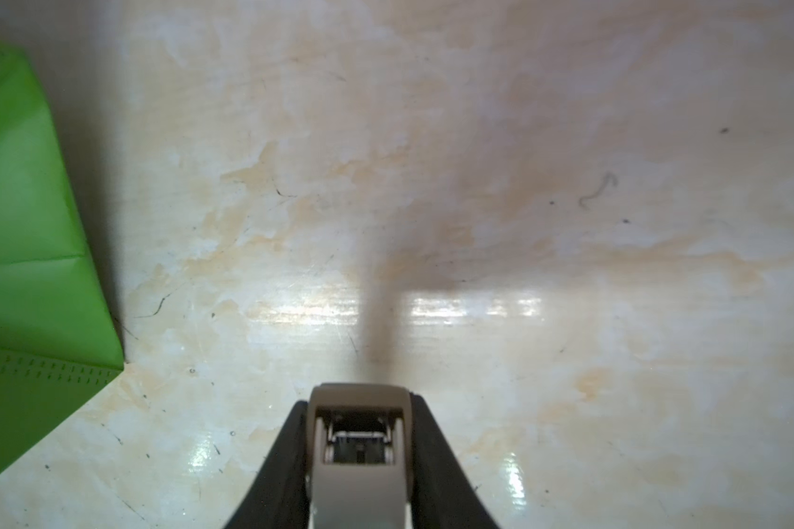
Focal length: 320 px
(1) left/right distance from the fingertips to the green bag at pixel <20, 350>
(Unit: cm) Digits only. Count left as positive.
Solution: +14.8
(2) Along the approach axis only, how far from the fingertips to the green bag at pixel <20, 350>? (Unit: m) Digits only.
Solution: 0.038
